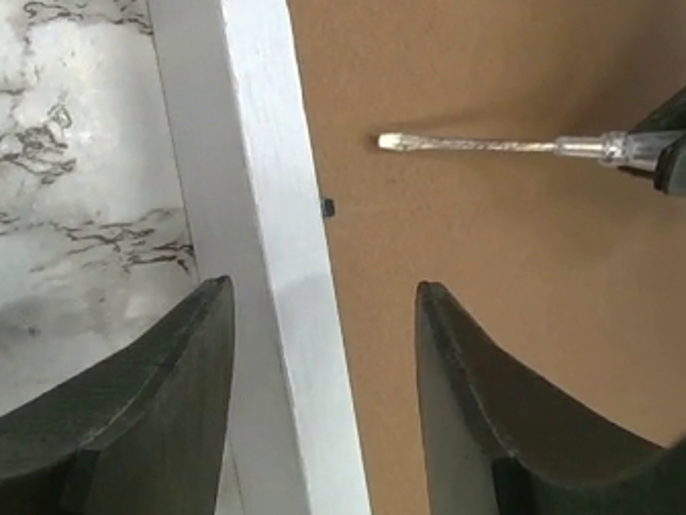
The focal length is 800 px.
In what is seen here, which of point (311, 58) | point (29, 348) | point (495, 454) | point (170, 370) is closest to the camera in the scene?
point (495, 454)

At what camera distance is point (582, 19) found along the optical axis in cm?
26.3

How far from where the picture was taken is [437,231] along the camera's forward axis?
215 mm

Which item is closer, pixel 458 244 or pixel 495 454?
pixel 495 454

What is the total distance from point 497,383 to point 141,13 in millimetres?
117

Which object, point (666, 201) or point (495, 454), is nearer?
point (495, 454)

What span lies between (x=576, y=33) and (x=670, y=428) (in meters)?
0.166

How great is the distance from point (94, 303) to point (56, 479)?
106 mm

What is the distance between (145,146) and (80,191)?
0.018m

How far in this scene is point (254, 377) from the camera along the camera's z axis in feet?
0.587

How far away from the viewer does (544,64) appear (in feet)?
0.814

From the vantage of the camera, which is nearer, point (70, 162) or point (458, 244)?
point (70, 162)

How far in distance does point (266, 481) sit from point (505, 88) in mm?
129

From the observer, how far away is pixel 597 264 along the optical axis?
27.8 centimetres

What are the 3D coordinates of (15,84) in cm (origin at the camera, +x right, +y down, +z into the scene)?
(-6.2, -3.3, 15.1)

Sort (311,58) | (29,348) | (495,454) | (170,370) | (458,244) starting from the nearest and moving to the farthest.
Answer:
(495,454)
(170,370)
(29,348)
(311,58)
(458,244)

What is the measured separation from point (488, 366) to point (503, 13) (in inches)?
6.23

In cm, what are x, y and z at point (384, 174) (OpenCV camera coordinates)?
(1.0, -2.1, 19.9)

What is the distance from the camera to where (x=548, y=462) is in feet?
0.229

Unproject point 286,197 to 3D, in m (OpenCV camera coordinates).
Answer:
(-0.012, -0.013, 0.168)

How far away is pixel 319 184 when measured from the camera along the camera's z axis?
0.596 feet

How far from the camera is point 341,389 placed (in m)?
0.183

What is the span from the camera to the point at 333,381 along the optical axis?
0.594ft
